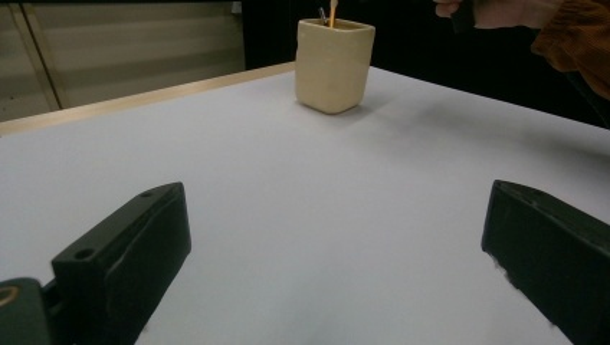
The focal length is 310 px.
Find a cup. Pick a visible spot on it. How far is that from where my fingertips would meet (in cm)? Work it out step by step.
Where the fingertips would meet: at (333, 190), depth ≈ 11.2 cm
Cup: at (335, 49), depth ≈ 37.6 cm
Forward = object depth - fingertip depth = 37.6 - 11.2 = 26.4 cm
Right of the fingertips ≈ 2.8 cm
Down from the fingertips ≈ -15.5 cm
Distance = sqrt(forward^2 + right^2 + down^2) = sqrt(26.4^2 + 2.8^2 + (-15.5)^2) = 30.7 cm
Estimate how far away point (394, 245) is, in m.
0.234
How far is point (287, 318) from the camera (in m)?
0.178
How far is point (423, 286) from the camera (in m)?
0.204
